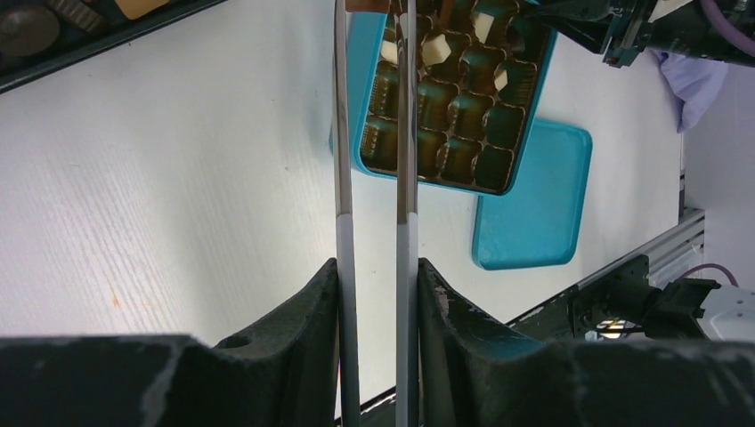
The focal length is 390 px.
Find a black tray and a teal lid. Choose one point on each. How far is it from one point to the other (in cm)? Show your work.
Black tray: pixel (77, 44), depth: about 24.3 cm
Teal lid: pixel (528, 221), depth: about 49.4 cm
Gap in the image plane: about 39.9 cm
Depth gap = 49.4 - 24.3 = 25.1 cm
Straight-line distance = sqrt(gap in the image plane^2 + depth gap^2) = sqrt(39.9^2 + 25.1^2) = 47.1 cm
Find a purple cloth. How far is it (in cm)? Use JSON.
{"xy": [693, 75], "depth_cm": 56.5}
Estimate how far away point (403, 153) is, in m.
0.13
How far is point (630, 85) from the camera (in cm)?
55.2
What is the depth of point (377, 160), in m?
0.33
